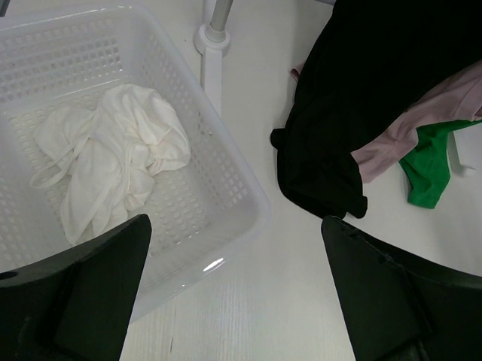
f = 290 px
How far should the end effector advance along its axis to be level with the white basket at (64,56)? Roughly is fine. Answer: Still 28 cm.
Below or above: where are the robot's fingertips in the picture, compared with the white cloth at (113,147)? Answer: The robot's fingertips appear below the white cloth at (113,147) in the picture.
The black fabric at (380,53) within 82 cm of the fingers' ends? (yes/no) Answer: yes
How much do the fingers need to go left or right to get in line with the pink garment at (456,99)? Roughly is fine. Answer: 30 cm right to line up with the pink garment at (456,99).
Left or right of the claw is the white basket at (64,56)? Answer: left
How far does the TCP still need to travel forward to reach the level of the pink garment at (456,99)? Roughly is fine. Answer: The pink garment at (456,99): 28 cm.
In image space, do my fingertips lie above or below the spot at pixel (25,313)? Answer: The fingertips appear above the spot at pixel (25,313) in the photo.
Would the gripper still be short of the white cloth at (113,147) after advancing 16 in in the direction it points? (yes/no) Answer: no
